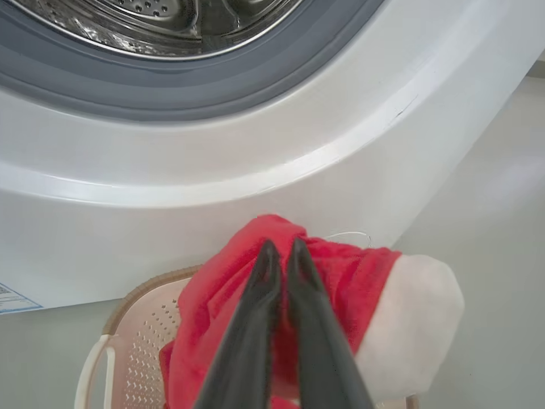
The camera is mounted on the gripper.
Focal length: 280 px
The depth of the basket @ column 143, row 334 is 12 inches.
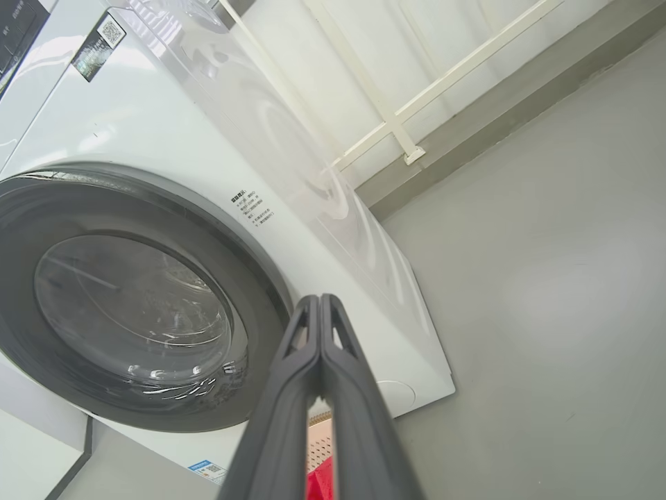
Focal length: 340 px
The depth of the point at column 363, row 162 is 56 inches.
